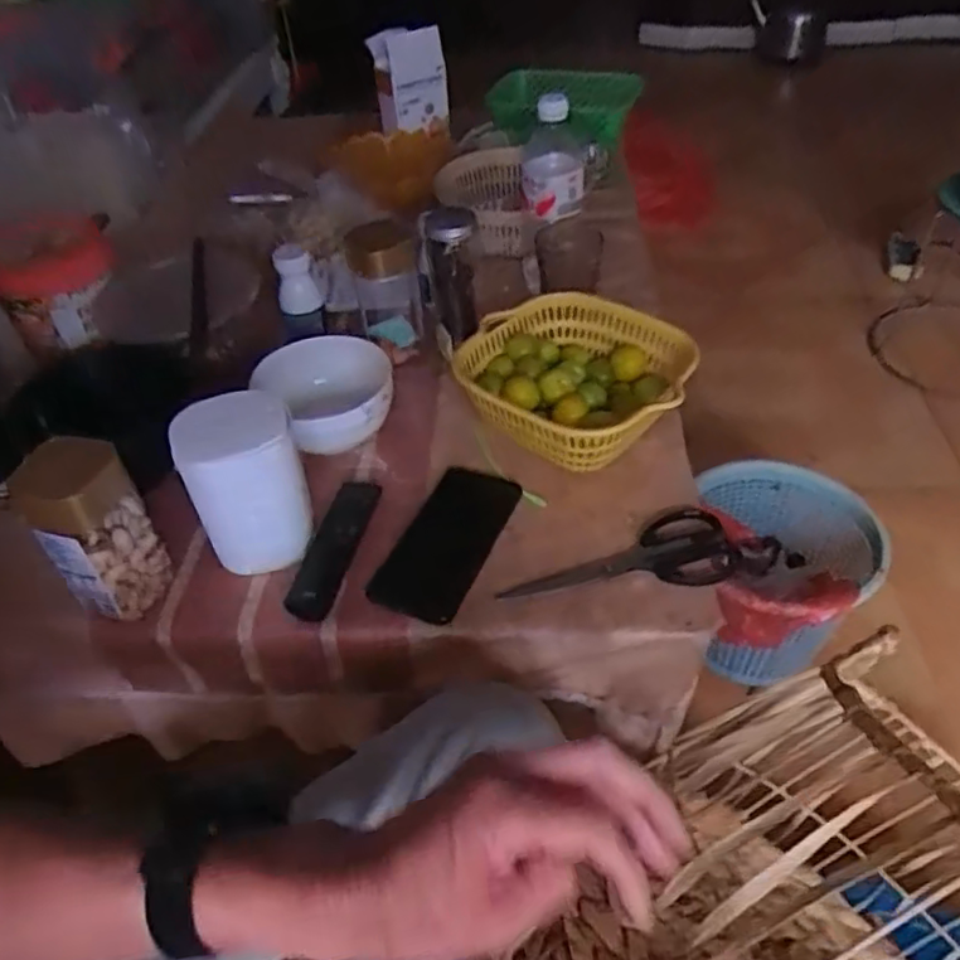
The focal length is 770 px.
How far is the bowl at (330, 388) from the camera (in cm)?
76.7
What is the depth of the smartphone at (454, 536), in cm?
66.3
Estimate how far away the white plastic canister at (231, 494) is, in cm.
63.1
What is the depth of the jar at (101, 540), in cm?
58.9
